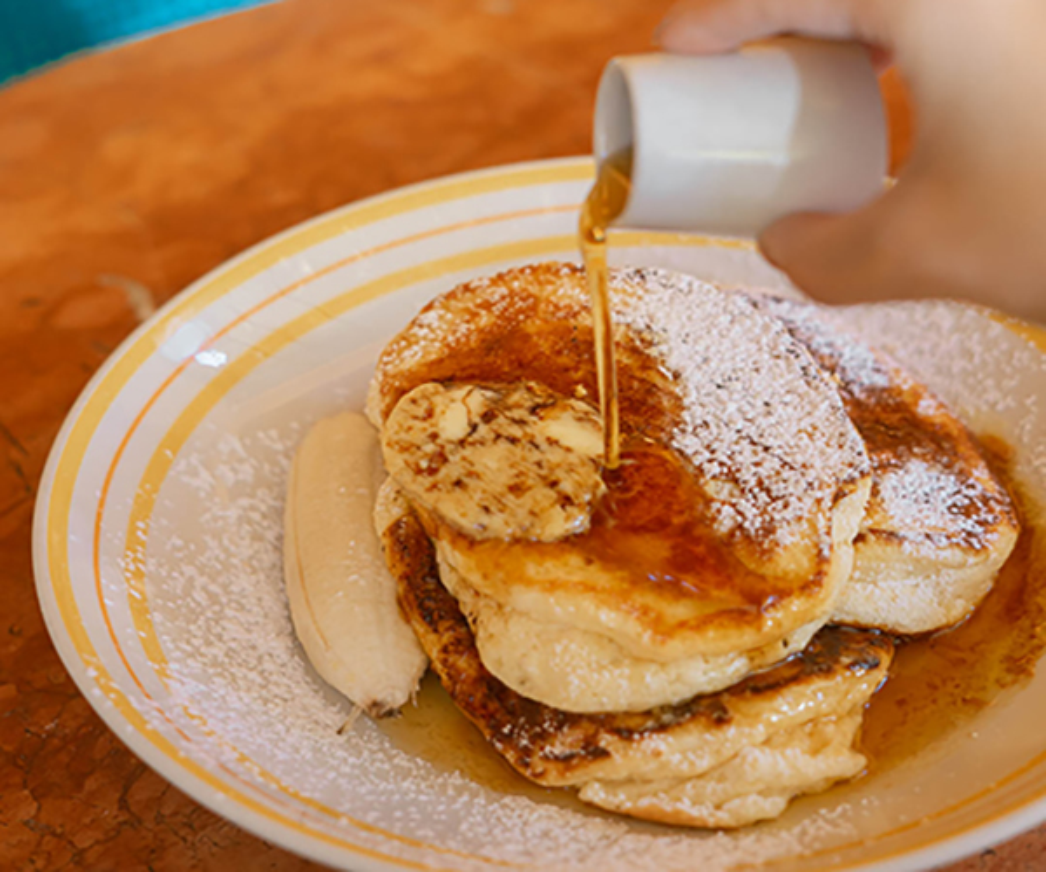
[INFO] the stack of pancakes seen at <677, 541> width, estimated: 13.5 cm.
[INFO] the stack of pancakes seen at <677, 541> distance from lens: 33.0 cm.
